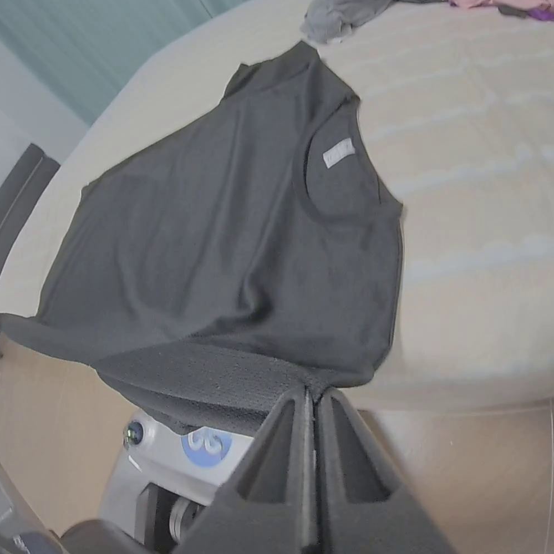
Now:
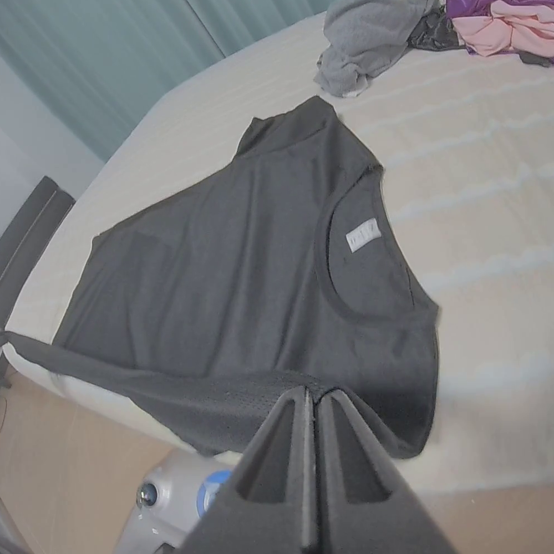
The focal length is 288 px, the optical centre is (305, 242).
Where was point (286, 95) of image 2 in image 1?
[274, 44]
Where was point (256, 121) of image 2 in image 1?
[243, 67]
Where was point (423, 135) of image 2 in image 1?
[399, 71]
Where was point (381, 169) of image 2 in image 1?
[358, 99]
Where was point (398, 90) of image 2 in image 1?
[380, 36]
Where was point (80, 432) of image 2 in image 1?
[72, 391]
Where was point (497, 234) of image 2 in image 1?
[462, 148]
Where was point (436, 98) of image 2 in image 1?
[414, 42]
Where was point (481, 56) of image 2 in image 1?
[462, 9]
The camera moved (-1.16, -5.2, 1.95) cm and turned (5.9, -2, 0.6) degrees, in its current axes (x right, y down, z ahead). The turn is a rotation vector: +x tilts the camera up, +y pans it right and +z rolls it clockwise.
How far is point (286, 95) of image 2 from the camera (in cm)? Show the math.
Match in image 1: (274, 44)
Lens distortion: too large to triangulate
Depth by eye ~ 54.5 cm
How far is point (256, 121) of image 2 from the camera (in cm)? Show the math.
Match in image 1: (243, 67)
Lens distortion: too large to triangulate
Depth by eye ~ 45.6 cm
